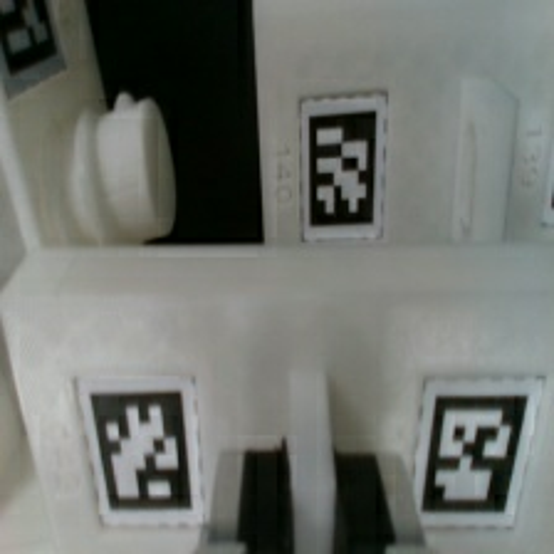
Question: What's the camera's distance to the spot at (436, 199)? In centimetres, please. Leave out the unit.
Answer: 12.0

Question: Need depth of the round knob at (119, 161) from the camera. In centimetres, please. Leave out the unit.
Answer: 9.8

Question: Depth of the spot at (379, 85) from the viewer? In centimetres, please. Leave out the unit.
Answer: 11.3

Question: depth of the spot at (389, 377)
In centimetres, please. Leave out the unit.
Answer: 7.6

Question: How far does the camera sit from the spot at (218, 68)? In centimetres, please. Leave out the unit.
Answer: 12.5

